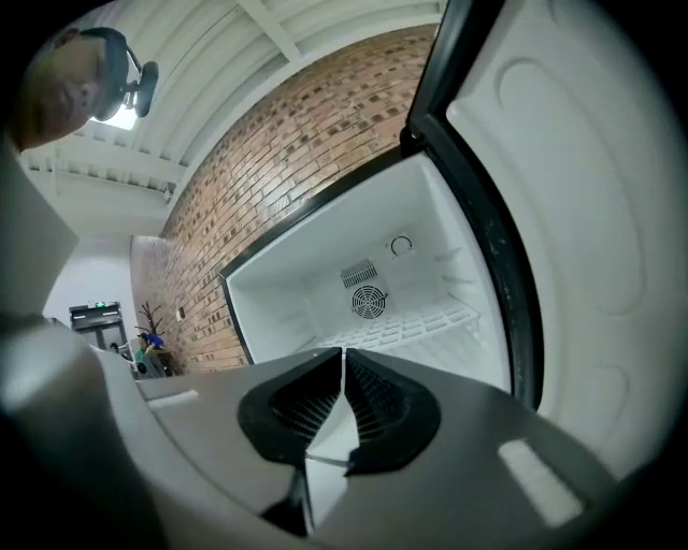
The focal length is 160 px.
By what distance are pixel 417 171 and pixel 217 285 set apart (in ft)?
3.519

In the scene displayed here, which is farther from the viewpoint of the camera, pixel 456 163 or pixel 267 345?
pixel 267 345

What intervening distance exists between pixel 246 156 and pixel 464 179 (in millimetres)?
1066

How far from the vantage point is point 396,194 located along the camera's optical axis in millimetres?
199

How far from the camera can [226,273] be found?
276 millimetres

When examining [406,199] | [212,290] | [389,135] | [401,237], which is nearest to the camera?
[406,199]

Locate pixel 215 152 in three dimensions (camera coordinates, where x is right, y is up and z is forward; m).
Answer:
(-0.955, 0.874, 0.855)

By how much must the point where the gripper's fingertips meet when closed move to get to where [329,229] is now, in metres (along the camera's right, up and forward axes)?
(-0.016, 0.114, 0.134)

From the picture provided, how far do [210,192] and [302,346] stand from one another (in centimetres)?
116.3

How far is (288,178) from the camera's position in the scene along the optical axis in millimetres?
630

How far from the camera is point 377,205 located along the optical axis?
8.58 inches

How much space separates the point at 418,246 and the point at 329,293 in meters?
0.249

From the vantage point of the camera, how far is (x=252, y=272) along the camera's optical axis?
10.87 inches

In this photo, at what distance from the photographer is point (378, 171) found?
0.165m

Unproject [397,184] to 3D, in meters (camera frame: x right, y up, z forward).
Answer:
(0.063, 0.104, 0.178)

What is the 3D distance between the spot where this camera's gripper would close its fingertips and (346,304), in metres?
0.304

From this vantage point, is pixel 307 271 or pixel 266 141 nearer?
pixel 307 271

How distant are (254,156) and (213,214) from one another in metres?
0.440

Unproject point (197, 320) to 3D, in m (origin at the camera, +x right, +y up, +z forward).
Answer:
(-1.093, -0.377, 0.936)

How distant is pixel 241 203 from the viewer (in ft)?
2.396

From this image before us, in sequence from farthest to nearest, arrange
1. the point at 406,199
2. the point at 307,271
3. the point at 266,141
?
the point at 266,141, the point at 307,271, the point at 406,199

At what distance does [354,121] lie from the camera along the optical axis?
1.733 ft

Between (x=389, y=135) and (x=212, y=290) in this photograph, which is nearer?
(x=389, y=135)

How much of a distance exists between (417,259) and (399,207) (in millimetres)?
147

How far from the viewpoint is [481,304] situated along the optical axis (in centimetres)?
15.2

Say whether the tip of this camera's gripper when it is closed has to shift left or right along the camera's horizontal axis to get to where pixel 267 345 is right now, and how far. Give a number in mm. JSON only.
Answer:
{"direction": "left", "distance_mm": 148}

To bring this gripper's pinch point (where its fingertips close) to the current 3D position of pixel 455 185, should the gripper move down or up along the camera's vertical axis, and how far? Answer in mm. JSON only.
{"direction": "up", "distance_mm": 124}
